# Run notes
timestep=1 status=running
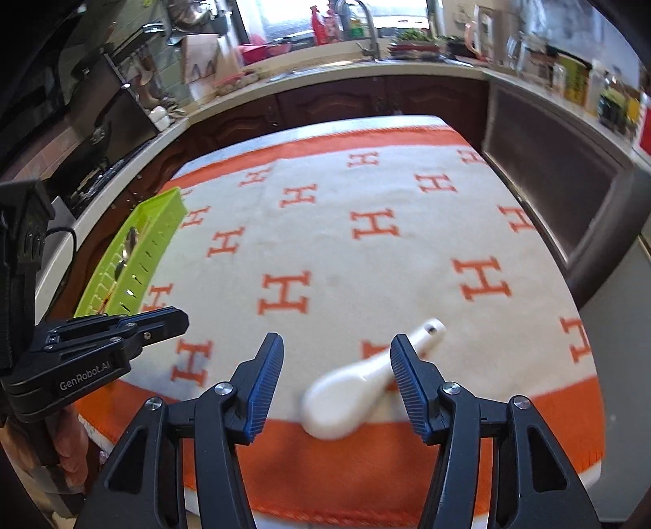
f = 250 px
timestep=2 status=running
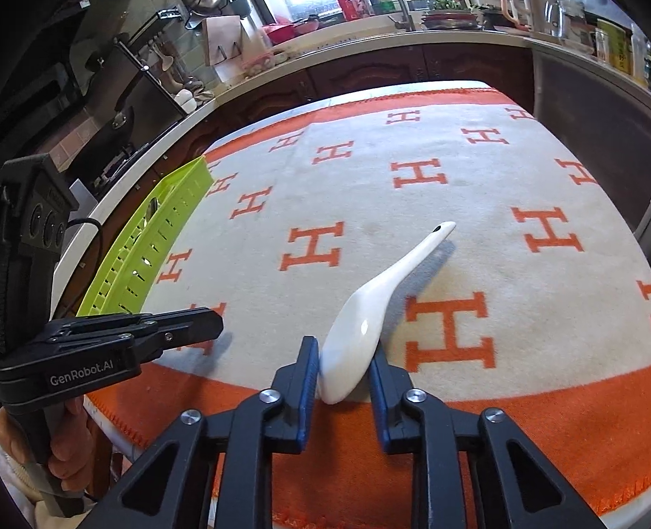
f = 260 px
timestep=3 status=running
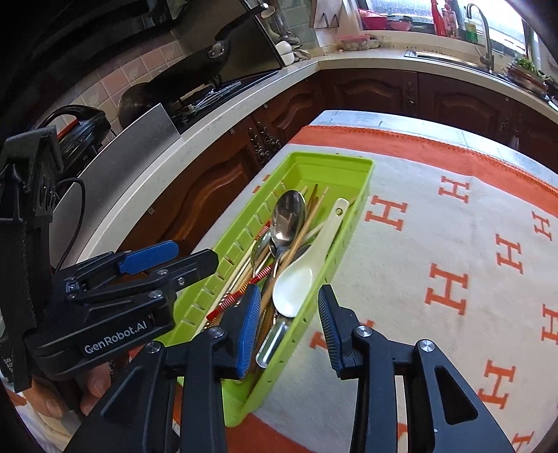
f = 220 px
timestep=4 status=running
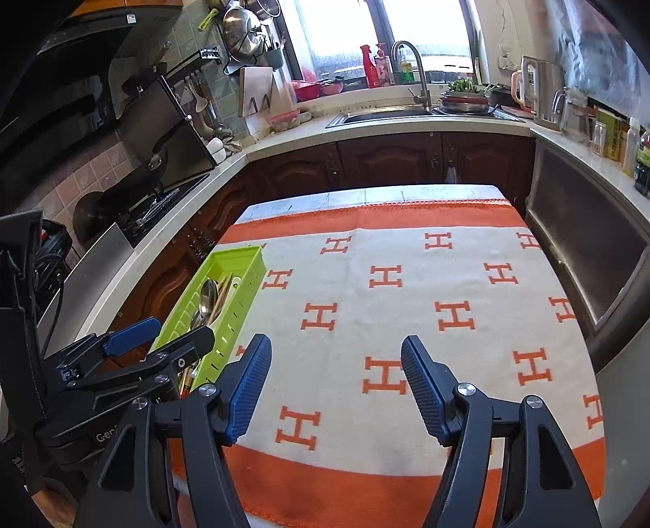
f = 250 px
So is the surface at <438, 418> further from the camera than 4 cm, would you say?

yes

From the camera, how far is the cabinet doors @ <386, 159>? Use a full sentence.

The distance between the lens and the cabinet doors @ <386, 159> is 79.2 cm.

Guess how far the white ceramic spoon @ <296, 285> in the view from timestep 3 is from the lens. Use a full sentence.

The depth at the white ceramic spoon @ <296, 285> in the view from timestep 3 is 19.4 cm.

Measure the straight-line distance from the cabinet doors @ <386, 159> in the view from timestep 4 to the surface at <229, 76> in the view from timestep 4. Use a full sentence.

From the cabinet doors @ <386, 159> in the view from timestep 4 to the surface at <229, 76> in the view from timestep 4 it is 77.3 cm.

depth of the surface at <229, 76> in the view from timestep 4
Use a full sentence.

From the lens, the surface at <229, 76> in the view from timestep 4 is about 72.8 cm away.

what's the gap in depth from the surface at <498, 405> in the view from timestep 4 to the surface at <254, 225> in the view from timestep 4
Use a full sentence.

Relative to the camera, the surface at <254, 225> in the view from timestep 4 is deeper than the surface at <498, 405> in the view from timestep 4 by 49.6 cm.

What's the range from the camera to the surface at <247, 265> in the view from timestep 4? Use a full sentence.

Measured from the camera, the surface at <247, 265> in the view from timestep 4 is 43.0 cm away.

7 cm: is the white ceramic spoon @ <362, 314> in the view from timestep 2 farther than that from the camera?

yes

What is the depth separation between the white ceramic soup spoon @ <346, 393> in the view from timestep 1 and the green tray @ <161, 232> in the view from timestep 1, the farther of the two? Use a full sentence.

The distance from the camera to the green tray @ <161, 232> in the view from timestep 1 exceeds that to the white ceramic soup spoon @ <346, 393> in the view from timestep 1 by 15.1 cm.

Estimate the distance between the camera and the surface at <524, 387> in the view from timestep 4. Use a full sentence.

From where the picture was taken, the surface at <524, 387> in the view from timestep 4 is about 19.1 cm away.

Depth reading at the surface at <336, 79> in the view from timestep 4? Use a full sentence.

From the lens, the surface at <336, 79> in the view from timestep 4 is about 102.0 cm away.

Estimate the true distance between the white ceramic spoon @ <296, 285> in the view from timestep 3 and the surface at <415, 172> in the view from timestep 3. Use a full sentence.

The segment joining the white ceramic spoon @ <296, 285> in the view from timestep 3 and the surface at <415, 172> in the view from timestep 3 has a length of 23.3 cm.

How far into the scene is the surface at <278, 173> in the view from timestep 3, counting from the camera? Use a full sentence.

The depth at the surface at <278, 173> in the view from timestep 3 is 26.7 cm.

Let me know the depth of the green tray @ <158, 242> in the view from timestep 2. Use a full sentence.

The green tray @ <158, 242> in the view from timestep 2 is at a depth of 27.2 cm.

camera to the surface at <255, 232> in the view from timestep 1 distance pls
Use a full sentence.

Relative to the camera, the surface at <255, 232> in the view from timestep 1 sits at a depth of 27.7 cm.

